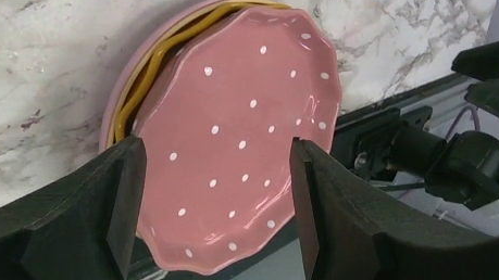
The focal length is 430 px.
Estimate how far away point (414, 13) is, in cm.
52.9
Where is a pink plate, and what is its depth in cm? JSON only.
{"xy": [252, 84], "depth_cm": 29.6}
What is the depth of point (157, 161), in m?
0.260
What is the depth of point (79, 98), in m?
0.267
